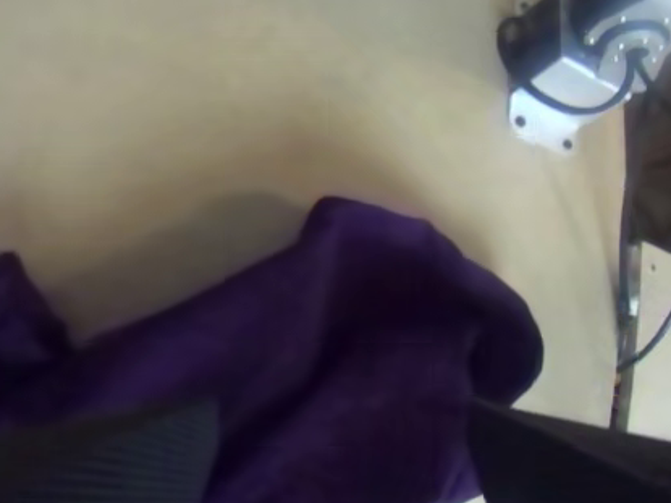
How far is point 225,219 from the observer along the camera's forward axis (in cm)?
26.5

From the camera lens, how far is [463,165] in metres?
0.314

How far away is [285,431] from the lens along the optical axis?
20.3 centimetres

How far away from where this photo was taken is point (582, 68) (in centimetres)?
28.7

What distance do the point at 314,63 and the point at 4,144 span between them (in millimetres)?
170

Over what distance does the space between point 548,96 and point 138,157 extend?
0.242 metres

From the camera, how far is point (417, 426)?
0.749ft

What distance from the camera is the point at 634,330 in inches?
13.23

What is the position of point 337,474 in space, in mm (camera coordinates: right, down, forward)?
(1, 88, 207)

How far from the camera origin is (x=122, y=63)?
262 millimetres

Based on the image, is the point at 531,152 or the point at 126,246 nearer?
the point at 126,246

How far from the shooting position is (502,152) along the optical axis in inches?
12.82

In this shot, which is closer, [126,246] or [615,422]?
[126,246]

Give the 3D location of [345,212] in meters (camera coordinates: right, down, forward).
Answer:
(0.004, -0.017, 0.248)

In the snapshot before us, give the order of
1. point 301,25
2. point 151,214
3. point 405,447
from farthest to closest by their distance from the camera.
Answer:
point 301,25 > point 151,214 > point 405,447

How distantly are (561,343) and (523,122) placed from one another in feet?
0.460

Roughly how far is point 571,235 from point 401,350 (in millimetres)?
162

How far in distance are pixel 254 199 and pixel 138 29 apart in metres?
0.113

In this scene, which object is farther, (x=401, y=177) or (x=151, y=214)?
(x=401, y=177)

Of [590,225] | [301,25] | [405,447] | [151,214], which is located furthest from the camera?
[590,225]

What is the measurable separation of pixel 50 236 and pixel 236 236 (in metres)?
0.090

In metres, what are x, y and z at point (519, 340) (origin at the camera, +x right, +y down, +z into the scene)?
(0.091, 0.043, 0.262)

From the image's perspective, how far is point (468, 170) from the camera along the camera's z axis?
315 millimetres
